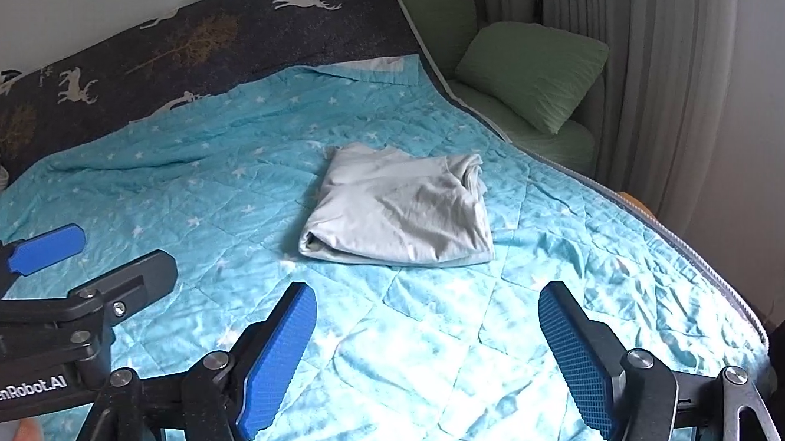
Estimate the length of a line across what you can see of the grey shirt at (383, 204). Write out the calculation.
Physical size ~ 19.9 cm
Edge pixels: (314, 201), (486, 209)
Size in pixels = sqrt((486 - 314)**2 + (209 - 201)**2) = 172 px
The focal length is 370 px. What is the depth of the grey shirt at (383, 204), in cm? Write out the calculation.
Distance = focal length * physical size / size in pixels = 370 * 19.9 / 172 = 42.8 cm
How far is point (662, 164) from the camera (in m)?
0.870
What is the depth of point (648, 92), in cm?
86.8
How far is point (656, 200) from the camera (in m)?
0.923
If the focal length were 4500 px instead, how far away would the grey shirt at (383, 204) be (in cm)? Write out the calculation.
Distance = focal length * physical size / size in pixels = 4500 * 19.9 / 172 = 520.6 cm
